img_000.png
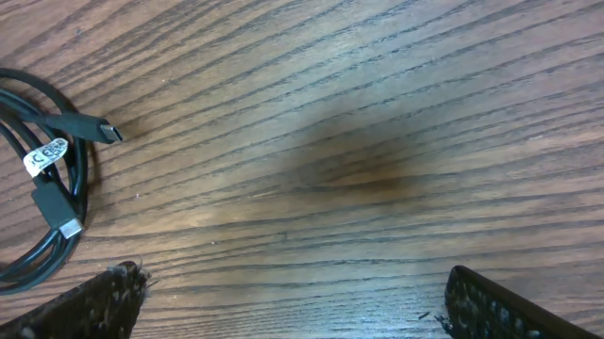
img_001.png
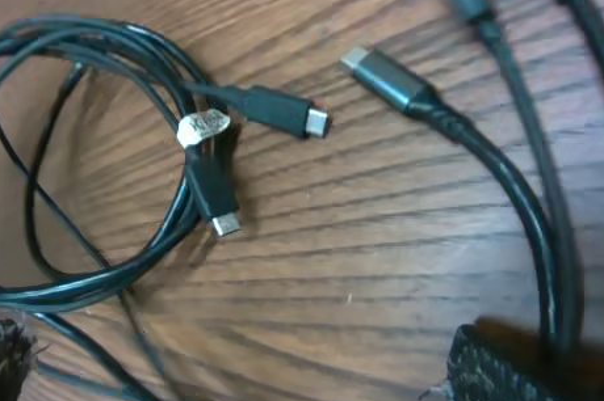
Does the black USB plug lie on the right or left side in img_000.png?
Left.

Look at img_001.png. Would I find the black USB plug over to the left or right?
Left.

